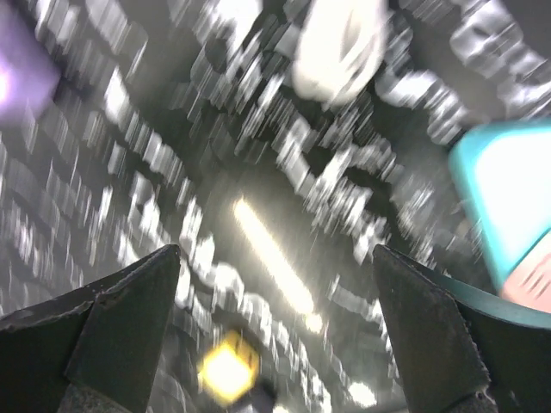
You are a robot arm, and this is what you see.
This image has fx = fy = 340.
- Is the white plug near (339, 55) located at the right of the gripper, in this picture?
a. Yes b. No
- a
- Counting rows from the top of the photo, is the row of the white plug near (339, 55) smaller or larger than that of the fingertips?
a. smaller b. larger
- a
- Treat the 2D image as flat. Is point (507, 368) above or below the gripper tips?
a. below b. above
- a
